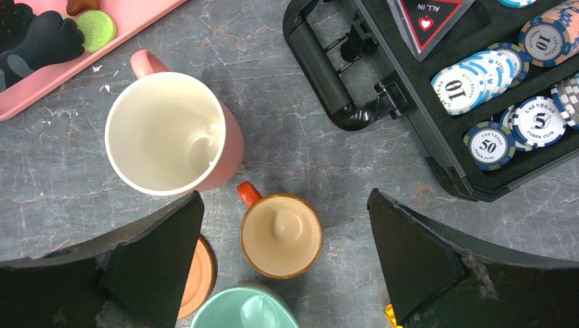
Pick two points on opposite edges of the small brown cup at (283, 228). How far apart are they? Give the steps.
Real size ≈ 6.3 cm
Opposite edges: (240, 230), (321, 227)
Apparent size = sqrt((321 - 240)^2 + (230 - 227)^2) = 81 px
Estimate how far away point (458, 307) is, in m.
0.072
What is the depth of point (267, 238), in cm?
26.2
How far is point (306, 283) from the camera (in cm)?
27.7
